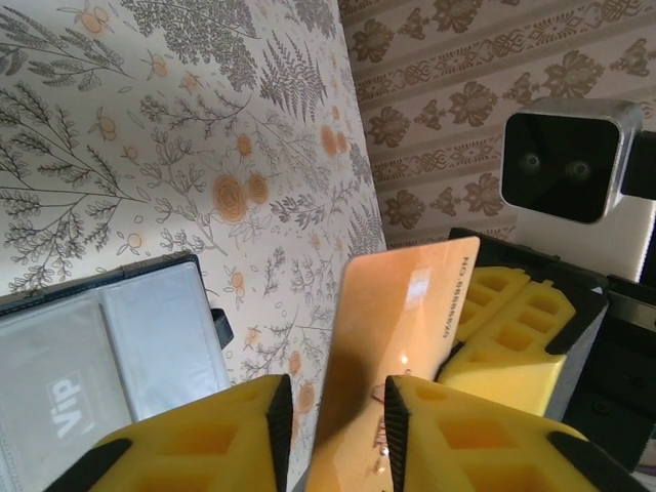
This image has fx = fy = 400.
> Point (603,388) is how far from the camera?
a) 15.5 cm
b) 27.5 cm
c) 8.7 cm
a) 15.5 cm
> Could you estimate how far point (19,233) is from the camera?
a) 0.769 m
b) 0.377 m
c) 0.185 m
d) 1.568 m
c) 0.185 m
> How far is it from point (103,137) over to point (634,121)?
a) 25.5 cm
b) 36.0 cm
a) 25.5 cm
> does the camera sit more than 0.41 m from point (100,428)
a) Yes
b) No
b) No
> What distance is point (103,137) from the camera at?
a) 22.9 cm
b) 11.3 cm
a) 22.9 cm
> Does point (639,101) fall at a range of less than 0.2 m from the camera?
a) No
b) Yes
a) No
